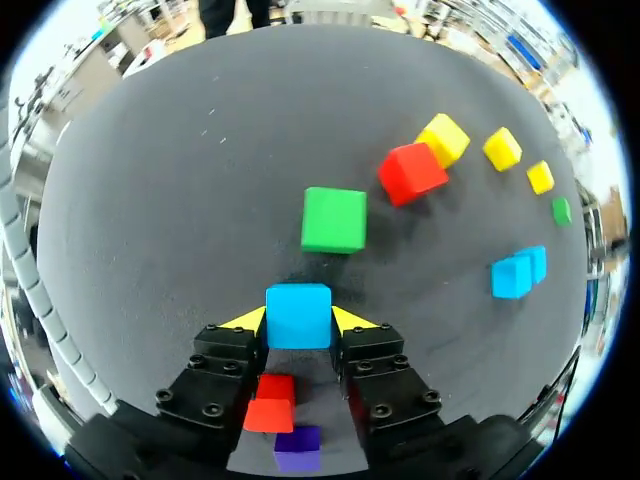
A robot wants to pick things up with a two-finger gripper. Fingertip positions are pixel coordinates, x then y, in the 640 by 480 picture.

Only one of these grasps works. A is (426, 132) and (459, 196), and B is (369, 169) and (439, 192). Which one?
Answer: B

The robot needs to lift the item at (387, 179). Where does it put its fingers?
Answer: [[388, 145], [426, 217]]

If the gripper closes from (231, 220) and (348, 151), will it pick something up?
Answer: No

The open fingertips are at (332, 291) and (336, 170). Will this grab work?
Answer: Yes

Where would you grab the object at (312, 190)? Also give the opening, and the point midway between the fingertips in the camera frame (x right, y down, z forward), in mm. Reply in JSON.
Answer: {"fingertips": [[285, 224], [374, 229]], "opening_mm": 53, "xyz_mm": [14, -4, 122]}

